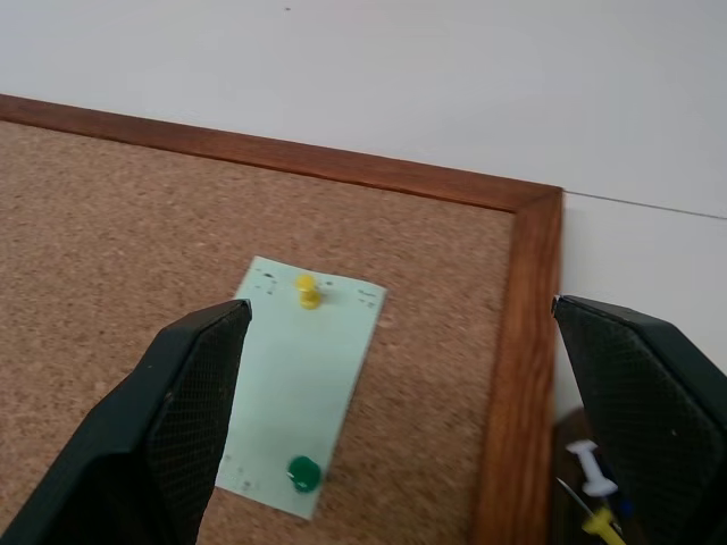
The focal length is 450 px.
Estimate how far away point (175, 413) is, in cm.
6.3
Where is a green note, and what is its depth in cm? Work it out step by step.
Position in the image: (301, 387)
Opposite edges: (244, 496), (318, 272)
Size in pixels = sqrt((318 - 244)^2 + (496 - 272)^2) = 236 px
Real size ≈ 7.3 cm
Depth = focal length * real size / size in pixels = 450 * 7.3 / 236 = 13.9 cm
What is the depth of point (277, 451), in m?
0.123
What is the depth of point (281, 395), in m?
0.132
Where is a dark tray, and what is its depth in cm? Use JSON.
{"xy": [567, 517], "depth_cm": 11.1}
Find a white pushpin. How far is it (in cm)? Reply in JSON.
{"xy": [587, 460], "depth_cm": 11.7}
